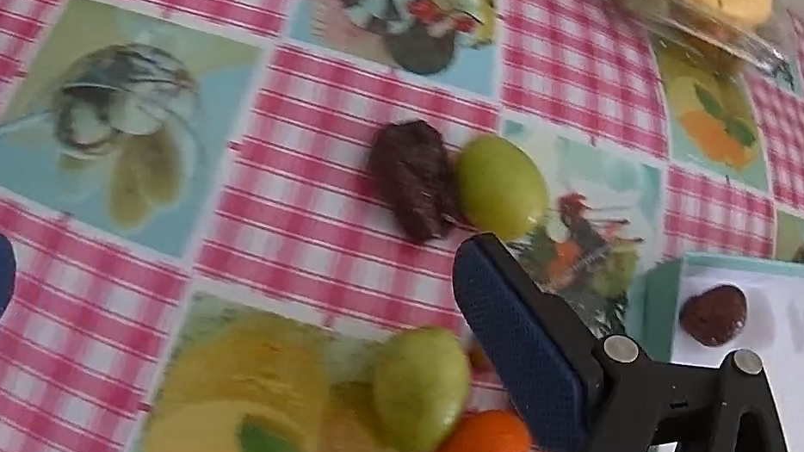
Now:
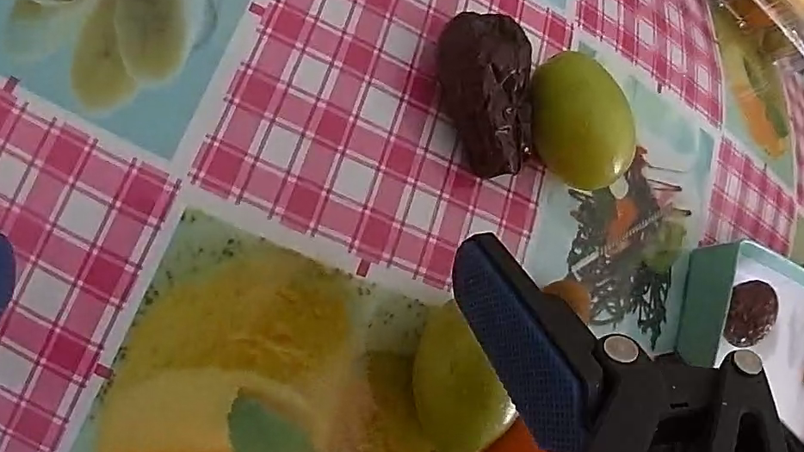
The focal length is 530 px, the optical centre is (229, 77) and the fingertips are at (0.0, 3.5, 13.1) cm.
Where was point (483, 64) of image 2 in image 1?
[398, 163]
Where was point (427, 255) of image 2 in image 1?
[378, 307]
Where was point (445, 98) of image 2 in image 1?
[383, 190]
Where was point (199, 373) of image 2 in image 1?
[213, 405]
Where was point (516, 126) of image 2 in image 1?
[436, 203]
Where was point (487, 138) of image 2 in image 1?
[413, 216]
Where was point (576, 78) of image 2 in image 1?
[481, 158]
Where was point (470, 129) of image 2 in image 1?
[401, 211]
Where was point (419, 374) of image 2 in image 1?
[379, 397]
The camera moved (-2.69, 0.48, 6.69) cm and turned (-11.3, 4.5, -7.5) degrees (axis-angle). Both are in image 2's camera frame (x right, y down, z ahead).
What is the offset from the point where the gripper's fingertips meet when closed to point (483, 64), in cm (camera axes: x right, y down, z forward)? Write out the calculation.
Same point in image 1: (398, 163)
Lens distortion: too large to triangulate
Estimated depth ≈ 14.7 cm
Right of the camera ≈ 7.7 cm
Down from the camera ≈ -0.4 cm
Offset = (right, down, depth) - fingertips = (7.7, -0.4, 14.7) - (0.0, 3.5, 13.1) = (7.7, -3.9, 1.6) cm
If I closed now, would that point be between the fingertips? no
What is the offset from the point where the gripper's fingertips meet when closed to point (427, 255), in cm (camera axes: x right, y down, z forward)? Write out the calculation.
Same point in image 1: (378, 307)
Lens distortion: large, but it has little effect on this depth
With the camera's turn undone = (378, 307) rotated by (11.3, -4.5, 7.5) degrees = (304, 202)
Parallax in x = 304 - 427 = -123 px
Pixels from centre = 304 - 229 = 75 px
Depth = (focal length · move right - pixels from centre · move ahead) / parallax = (530 · (-2.69) - 75 · 6.69) / (-123) = (-1425.7 - 501.75) / (-123) = -1927.45 / (-123) = 15.7 cm
Right of the camera ≈ 6.4 cm
Down from the camera ≈ 5.8 cm
Offset = (right, down, depth) - fingertips = (6.4, 5.8, 15.7) - (0.0, 3.5, 13.1) = (6.4, 2.3, 2.6) cm
If I closed now, would that point be between the fingertips? no
